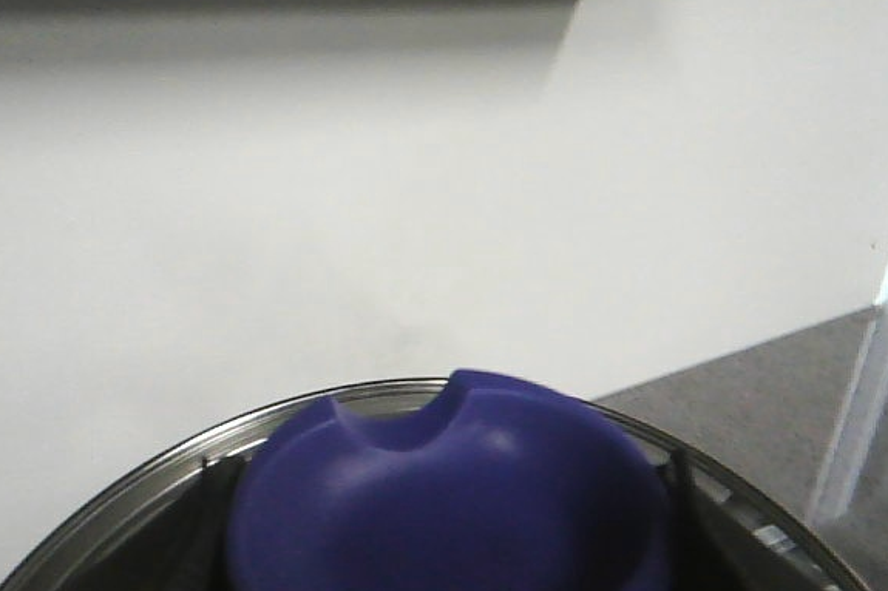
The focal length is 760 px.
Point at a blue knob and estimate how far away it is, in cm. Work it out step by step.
Location: (465, 548)
Edges: (227, 534), (666, 534)
Span in pixels = 666 - 227 = 439 px
Actual span ~ 5.1 cm
Depth = focal length * actual span / span in pixels = 760 * 5.1 / 439 = 8.8 cm
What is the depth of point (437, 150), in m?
0.420
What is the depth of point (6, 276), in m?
0.328
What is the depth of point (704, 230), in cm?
55.9
